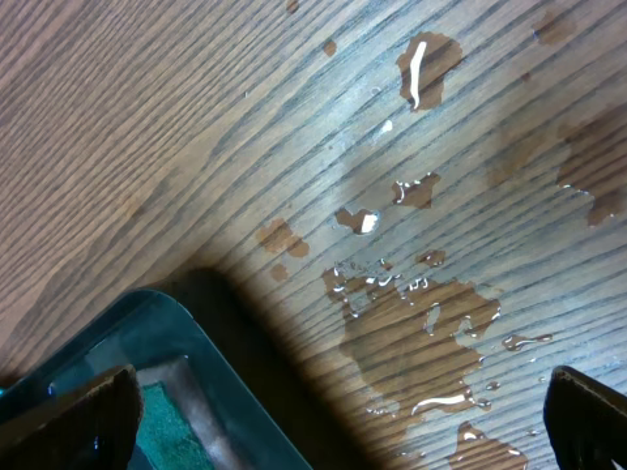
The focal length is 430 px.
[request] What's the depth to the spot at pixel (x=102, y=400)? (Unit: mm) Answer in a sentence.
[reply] The estimated depth of the spot at pixel (x=102, y=400) from the camera is 84 millimeters.
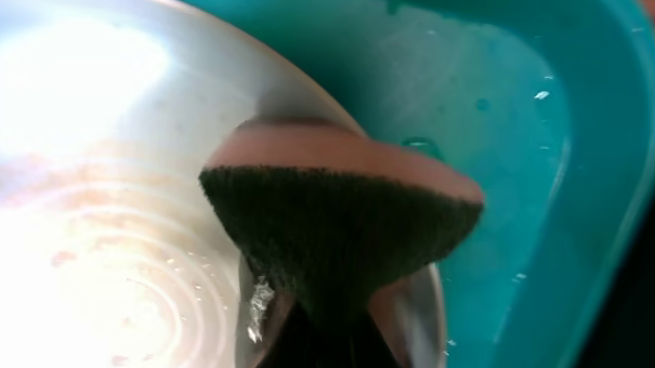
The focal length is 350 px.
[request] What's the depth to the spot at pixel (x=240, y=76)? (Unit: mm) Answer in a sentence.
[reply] The estimated depth of the spot at pixel (x=240, y=76) from the camera is 92 millimeters.
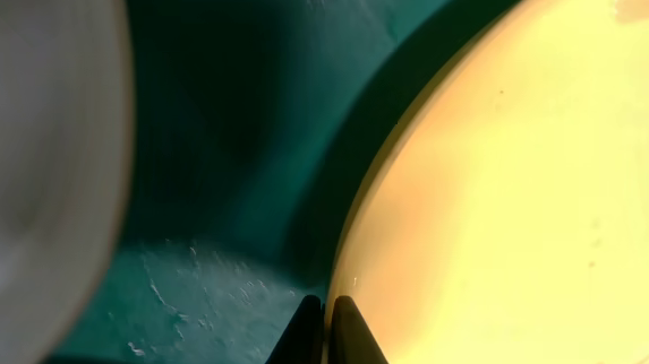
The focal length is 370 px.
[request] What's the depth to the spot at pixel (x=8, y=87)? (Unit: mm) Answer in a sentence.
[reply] The estimated depth of the spot at pixel (x=8, y=87) from the camera is 68 millimeters.
